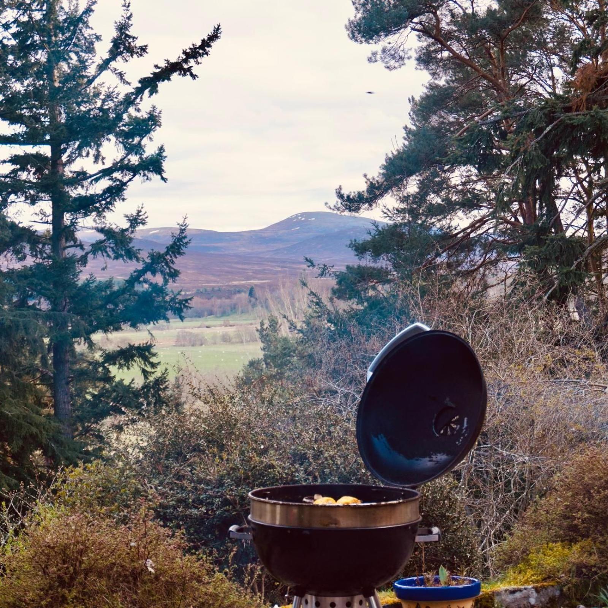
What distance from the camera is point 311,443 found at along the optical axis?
6230mm

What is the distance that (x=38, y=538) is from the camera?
3279 mm

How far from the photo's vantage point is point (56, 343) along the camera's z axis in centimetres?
1638

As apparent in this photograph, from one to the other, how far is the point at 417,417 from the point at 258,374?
787 inches

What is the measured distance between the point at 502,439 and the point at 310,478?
3297mm

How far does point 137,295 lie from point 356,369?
6.66 m

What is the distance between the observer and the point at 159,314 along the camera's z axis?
18031 millimetres

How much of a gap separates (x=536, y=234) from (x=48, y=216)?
35.7 ft

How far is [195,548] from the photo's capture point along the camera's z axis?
6.07 m

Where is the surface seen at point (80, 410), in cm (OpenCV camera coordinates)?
(-544, 259, 1723)

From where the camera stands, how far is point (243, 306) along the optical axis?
1267 inches

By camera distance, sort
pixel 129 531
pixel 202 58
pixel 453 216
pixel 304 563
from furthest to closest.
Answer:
1. pixel 453 216
2. pixel 202 58
3. pixel 129 531
4. pixel 304 563

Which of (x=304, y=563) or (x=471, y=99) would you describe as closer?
(x=304, y=563)

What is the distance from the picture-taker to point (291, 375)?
19000 mm

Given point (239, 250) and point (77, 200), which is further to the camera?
point (239, 250)

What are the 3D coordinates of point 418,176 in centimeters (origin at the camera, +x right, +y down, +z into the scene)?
(275, -305, 1695)

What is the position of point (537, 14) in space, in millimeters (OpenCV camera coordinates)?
(4637, -5755, 14094)

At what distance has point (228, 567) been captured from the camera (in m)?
5.58

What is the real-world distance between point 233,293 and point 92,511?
2789 cm

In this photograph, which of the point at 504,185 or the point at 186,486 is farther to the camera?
the point at 504,185

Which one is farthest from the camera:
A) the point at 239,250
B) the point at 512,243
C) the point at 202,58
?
the point at 239,250

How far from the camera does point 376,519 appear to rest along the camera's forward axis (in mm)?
2568

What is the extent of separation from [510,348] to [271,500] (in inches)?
330
